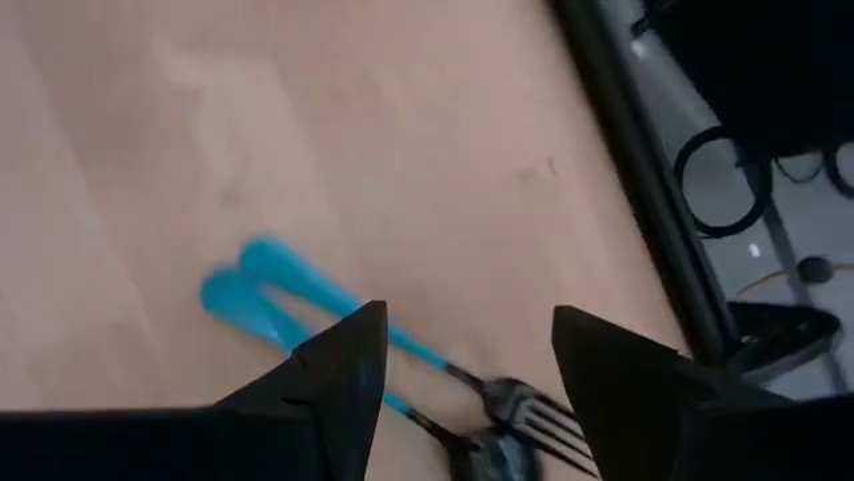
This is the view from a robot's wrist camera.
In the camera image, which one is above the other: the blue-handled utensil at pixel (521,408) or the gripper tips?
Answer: the gripper tips
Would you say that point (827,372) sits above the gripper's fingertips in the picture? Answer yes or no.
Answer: no
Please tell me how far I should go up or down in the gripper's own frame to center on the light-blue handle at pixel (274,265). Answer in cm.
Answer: down: 2.4 cm
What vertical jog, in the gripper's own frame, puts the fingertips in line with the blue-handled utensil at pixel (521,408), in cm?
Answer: down: 10.1 cm
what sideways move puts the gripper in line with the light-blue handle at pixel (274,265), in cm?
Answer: left: 8.3 cm
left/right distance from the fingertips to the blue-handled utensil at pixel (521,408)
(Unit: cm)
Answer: right: 3.6 cm
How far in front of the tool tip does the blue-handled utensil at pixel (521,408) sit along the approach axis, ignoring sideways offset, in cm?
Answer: 8.2 cm
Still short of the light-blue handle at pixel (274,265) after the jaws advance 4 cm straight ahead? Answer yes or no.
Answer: yes
